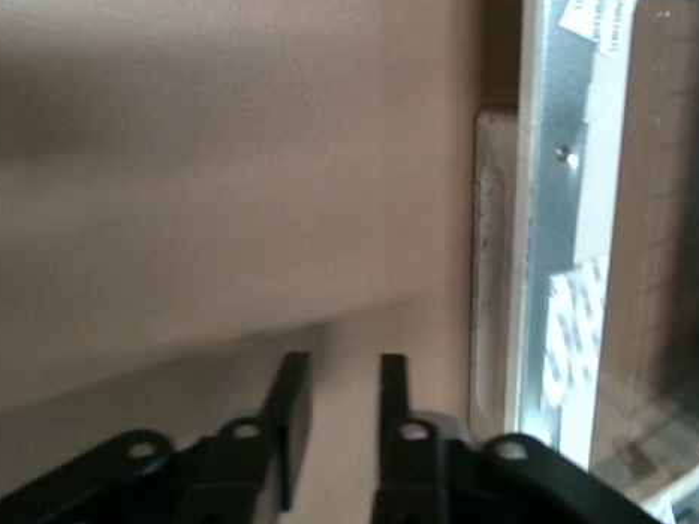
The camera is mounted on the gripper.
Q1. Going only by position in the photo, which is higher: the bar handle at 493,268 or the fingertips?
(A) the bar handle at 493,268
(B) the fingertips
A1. A

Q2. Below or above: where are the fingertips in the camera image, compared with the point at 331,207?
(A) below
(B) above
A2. A

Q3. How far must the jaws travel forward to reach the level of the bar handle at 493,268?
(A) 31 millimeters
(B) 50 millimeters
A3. B

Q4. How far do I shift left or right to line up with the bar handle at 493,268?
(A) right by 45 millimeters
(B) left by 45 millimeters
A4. A

